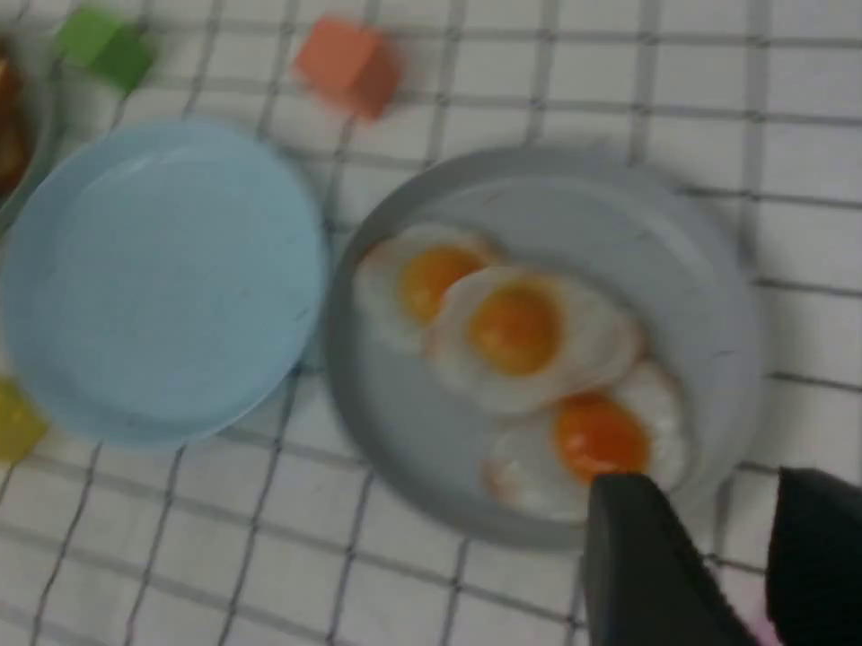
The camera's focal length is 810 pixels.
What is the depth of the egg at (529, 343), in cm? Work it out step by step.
Real size ≈ 7.9 cm
Edge pixels: (444, 299), (608, 384)
Apparent size = √((608 - 444)² + (384 - 299)²) = 185 px
Depth = focal length × real size / apparent size = 810 × 7.9 / 185 = 34.6 cm
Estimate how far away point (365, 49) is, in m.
0.394
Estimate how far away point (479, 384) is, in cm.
34.9
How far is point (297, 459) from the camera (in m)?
0.383
